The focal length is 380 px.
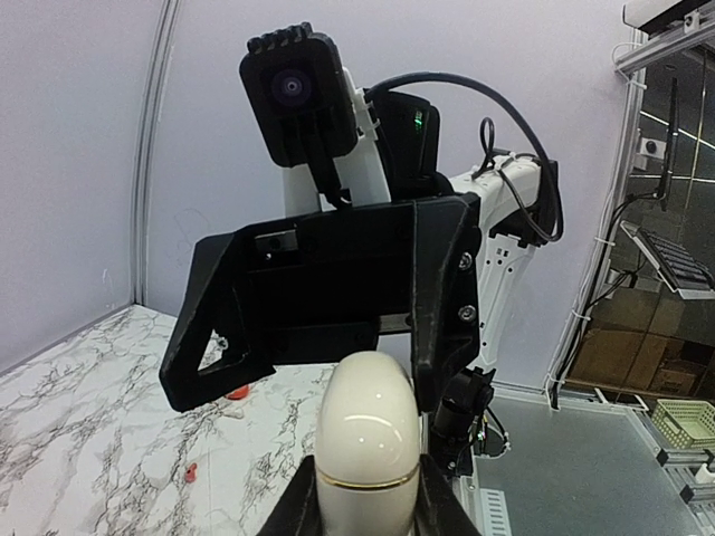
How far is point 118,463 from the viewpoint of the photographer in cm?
37.4

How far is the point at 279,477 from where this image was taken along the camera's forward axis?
17.12 inches

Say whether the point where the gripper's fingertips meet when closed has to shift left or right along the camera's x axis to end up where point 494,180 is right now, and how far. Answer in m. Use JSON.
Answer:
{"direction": "right", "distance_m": 0.128}

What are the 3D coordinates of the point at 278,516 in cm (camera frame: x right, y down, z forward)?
(-1.7, 4.8, 6.3)

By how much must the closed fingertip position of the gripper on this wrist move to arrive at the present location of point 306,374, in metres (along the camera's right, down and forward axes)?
(-0.110, 0.135, 0.599)

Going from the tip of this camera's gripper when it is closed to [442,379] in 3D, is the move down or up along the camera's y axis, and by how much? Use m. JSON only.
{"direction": "up", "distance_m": 0.026}

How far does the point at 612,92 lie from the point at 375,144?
71.1cm

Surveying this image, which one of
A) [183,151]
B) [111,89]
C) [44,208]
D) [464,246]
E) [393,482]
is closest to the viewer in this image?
[393,482]

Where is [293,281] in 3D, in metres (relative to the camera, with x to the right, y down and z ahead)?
(-0.032, 0.003, 0.165)

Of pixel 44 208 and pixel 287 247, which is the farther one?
pixel 44 208

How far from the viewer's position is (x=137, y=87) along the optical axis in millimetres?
677

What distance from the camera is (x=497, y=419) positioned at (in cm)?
64.2

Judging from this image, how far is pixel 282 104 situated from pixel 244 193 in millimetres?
679

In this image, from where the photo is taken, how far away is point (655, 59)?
44.5cm

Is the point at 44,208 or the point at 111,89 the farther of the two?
the point at 111,89

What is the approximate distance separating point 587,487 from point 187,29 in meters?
1.210

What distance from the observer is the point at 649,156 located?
57.1 cm

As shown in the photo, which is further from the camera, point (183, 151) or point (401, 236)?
point (183, 151)

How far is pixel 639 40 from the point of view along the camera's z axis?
0.514 metres

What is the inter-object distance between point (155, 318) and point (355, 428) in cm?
84.6

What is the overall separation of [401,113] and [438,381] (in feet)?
0.564

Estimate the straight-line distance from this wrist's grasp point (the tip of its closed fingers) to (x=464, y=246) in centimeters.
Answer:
7.9

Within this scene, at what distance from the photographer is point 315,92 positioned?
125mm

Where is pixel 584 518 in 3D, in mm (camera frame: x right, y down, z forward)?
(322, 356, 407)

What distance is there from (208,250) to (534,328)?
2.403ft

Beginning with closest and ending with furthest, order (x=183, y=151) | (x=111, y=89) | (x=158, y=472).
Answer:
(x=158, y=472), (x=111, y=89), (x=183, y=151)

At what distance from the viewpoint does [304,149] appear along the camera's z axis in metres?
0.139
